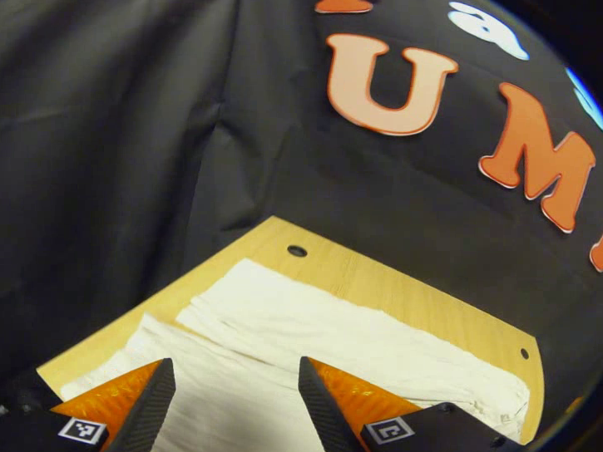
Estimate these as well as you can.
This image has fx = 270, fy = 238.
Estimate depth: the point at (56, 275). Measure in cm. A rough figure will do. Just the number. 38
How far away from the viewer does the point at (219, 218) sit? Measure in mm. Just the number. 687
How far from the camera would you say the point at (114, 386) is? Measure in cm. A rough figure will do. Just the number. 7
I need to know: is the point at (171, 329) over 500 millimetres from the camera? No.
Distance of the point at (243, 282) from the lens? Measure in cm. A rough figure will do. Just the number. 37
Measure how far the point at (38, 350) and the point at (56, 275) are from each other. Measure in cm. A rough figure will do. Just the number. 26
